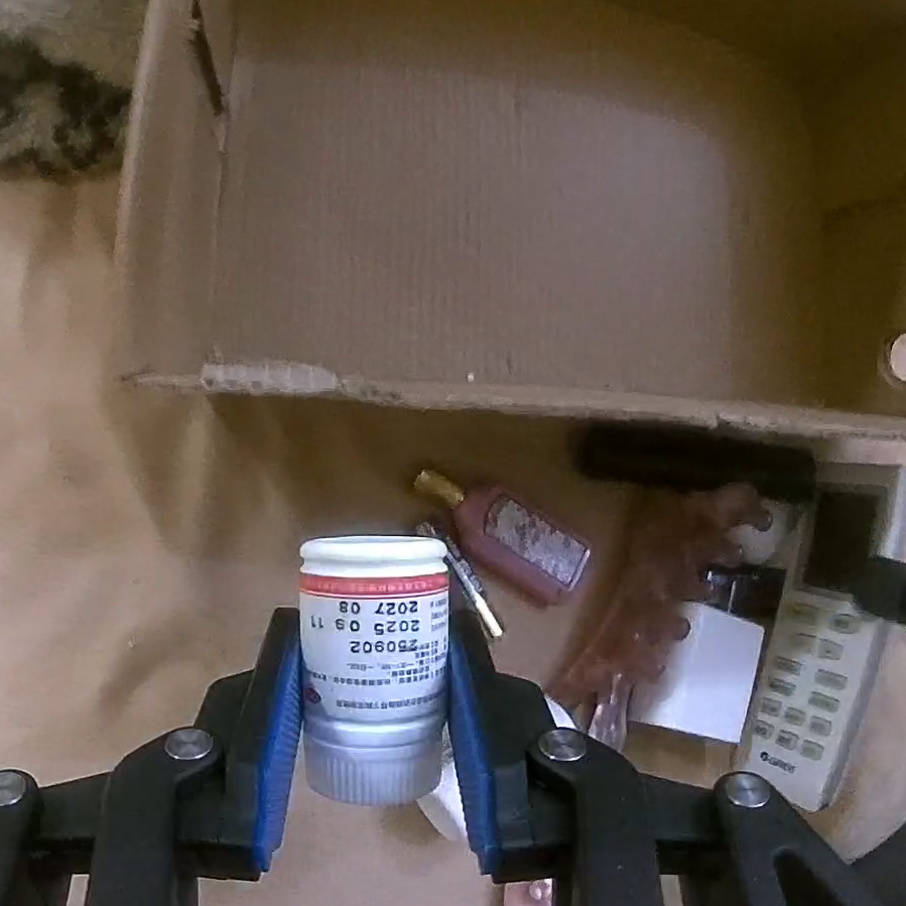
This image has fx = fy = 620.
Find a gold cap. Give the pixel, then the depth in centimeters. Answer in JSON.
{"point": [438, 488], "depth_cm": 19.1}
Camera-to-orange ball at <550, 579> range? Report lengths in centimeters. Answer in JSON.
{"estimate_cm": null}
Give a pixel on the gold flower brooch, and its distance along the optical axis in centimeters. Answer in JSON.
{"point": null, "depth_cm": null}
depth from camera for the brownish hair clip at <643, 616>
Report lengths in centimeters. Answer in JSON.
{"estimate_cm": 18.8}
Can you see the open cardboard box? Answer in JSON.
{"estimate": true}
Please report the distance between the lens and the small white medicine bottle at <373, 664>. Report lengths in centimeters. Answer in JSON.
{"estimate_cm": 9.3}
